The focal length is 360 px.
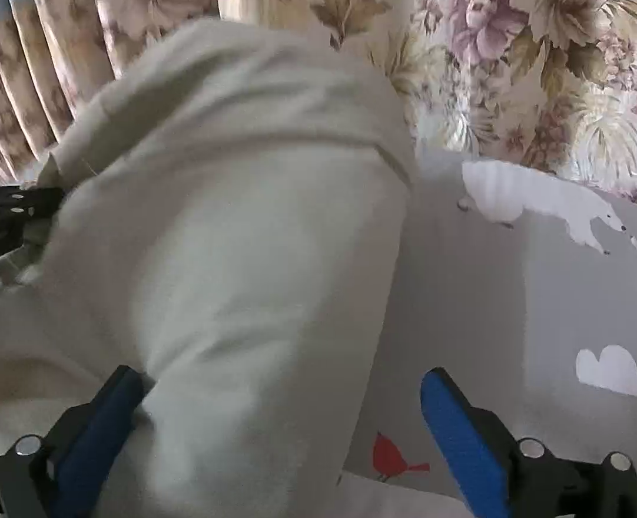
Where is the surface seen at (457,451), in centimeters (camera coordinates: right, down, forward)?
(3.9, 5.1, 8.4)

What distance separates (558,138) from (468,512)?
0.47 metres

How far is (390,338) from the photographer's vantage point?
194mm

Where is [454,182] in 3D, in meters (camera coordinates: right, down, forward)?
(0.119, -0.066, 0.297)

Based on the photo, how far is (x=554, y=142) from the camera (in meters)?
0.41

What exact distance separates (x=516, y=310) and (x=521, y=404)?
6.3 cm

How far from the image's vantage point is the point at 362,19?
0.37 meters

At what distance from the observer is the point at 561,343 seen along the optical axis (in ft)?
0.60

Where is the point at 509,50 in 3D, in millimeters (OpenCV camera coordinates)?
(207, -218, 300)

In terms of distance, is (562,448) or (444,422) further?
(562,448)

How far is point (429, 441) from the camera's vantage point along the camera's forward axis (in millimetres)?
152

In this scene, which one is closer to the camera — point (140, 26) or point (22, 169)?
point (140, 26)

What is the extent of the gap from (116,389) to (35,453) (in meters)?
0.04

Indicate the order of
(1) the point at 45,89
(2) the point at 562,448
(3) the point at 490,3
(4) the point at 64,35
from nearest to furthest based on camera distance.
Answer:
(2) the point at 562,448 → (3) the point at 490,3 → (4) the point at 64,35 → (1) the point at 45,89

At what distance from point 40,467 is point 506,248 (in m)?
0.28

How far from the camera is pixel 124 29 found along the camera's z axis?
1.171 ft

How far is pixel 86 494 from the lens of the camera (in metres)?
0.06

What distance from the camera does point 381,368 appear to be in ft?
0.60

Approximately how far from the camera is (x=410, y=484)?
137 mm

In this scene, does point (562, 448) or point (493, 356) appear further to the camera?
point (493, 356)

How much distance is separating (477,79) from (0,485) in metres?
0.45

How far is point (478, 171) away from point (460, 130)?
11.5cm

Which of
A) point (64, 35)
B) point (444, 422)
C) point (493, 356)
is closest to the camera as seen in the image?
point (444, 422)
